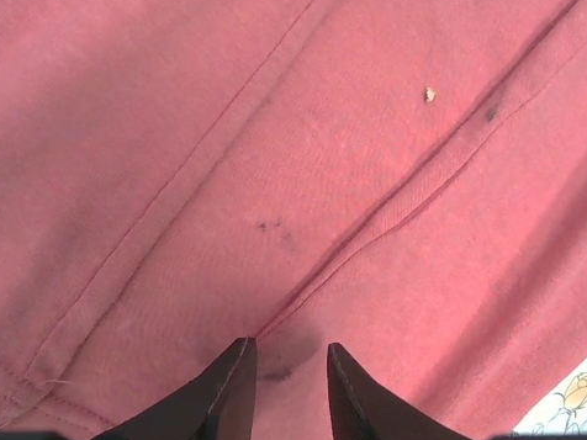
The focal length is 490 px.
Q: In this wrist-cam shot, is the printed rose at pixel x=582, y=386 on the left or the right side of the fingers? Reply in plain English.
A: In the photo, the printed rose at pixel x=582, y=386 is found to the right of the gripper.
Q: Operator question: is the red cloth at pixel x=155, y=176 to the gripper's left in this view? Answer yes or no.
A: Yes.
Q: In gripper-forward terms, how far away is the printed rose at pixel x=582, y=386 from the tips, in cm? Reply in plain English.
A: Measured along the approach axis, the fingertips are short of the printed rose at pixel x=582, y=386 by 1.9 cm.
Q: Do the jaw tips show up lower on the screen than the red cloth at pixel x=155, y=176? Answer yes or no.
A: Yes.
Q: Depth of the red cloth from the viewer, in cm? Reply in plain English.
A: From the lens, the red cloth is about 13.3 cm away.
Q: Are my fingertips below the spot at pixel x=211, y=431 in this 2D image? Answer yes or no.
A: No.
